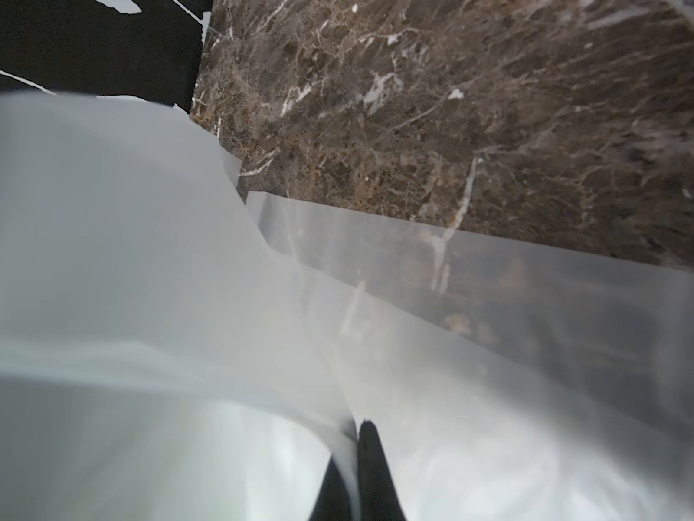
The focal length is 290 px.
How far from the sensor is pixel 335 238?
8.46 inches

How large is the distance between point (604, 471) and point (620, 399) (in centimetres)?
2.5

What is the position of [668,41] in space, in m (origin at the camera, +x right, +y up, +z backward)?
(0.123, 0.078, -0.111)

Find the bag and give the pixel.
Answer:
[132, 252]

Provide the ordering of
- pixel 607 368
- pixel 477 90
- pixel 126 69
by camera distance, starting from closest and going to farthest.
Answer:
pixel 607 368 < pixel 477 90 < pixel 126 69

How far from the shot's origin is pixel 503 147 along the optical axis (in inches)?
5.73

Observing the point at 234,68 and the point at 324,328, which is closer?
the point at 324,328

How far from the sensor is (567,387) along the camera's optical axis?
11.4 centimetres

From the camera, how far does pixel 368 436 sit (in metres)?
0.082

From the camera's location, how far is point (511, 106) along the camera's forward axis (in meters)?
0.146

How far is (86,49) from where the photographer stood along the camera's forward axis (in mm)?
422

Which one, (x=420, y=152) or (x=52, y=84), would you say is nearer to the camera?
(x=420, y=152)

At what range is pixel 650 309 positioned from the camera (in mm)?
102

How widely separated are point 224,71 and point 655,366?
0.489 meters

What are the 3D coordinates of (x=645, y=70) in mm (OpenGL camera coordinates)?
(118, 70, -114)

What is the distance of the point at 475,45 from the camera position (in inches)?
6.45

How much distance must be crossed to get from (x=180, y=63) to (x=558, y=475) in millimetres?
652

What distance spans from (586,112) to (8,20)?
2.006ft
